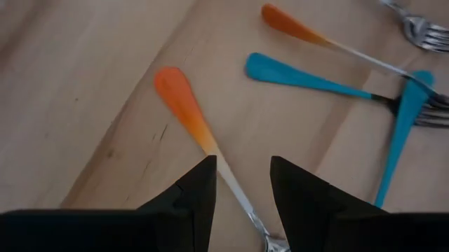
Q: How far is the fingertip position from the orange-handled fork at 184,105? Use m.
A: 0.066 m
